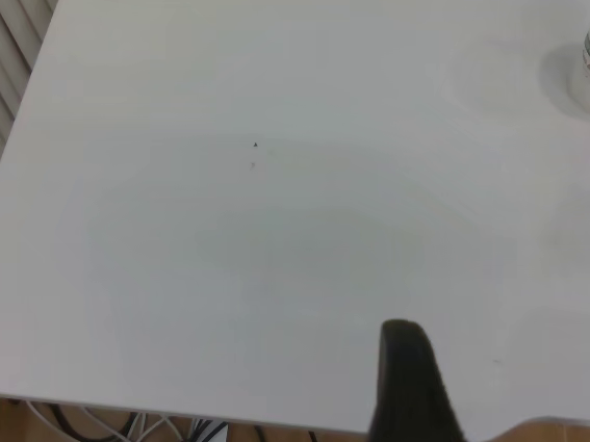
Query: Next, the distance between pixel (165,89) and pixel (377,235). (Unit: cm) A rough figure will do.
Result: 23 centimeters
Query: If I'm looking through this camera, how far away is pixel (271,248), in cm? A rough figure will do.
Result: 50 centimeters
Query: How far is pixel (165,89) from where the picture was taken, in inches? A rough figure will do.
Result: 22 inches
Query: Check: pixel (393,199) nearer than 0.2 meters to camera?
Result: no
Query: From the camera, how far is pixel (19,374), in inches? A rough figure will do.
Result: 18 inches
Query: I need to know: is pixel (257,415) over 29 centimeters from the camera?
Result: yes
